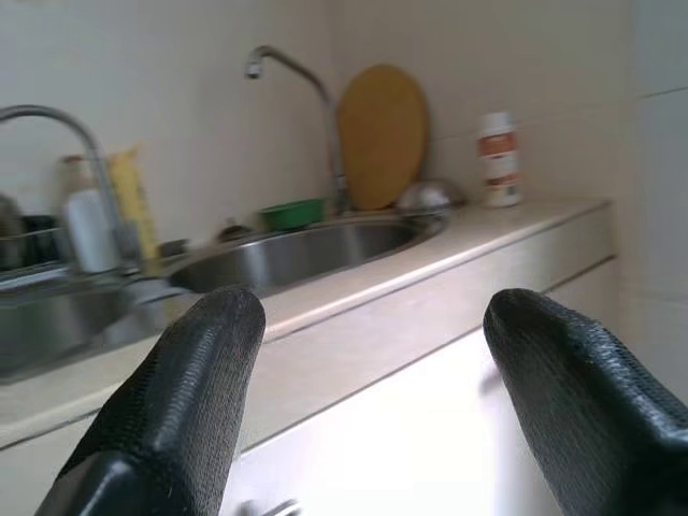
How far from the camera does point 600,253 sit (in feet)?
1.83

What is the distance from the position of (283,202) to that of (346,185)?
14.0 centimetres

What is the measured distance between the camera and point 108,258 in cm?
70.4

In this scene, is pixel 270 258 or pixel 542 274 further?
pixel 270 258

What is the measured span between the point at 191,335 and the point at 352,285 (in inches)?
12.39

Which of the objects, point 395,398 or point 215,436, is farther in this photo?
point 395,398

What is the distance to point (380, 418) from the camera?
38.7 cm

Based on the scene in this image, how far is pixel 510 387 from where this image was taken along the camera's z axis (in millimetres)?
90

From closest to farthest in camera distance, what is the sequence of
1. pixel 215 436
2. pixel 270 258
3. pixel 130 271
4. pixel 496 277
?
pixel 215 436, pixel 496 277, pixel 130 271, pixel 270 258

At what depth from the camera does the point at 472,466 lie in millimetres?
465

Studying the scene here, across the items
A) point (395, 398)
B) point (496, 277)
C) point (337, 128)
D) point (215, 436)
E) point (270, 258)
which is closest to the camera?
point (215, 436)

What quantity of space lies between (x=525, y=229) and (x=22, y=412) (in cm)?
46.0

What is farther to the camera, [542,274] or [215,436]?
[542,274]

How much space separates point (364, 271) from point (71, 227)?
523 millimetres

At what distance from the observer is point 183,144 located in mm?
811

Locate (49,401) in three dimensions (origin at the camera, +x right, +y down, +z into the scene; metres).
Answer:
(-0.176, 0.086, 0.255)

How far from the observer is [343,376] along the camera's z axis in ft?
1.18

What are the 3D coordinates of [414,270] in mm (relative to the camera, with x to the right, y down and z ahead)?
(61, 13, 397)

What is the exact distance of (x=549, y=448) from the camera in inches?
2.87

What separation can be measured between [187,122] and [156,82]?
8.4 cm

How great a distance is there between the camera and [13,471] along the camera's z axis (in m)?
0.24

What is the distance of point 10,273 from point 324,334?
0.56 m

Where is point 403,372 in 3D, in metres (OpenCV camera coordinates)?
(0.051, 0.107, 0.398)
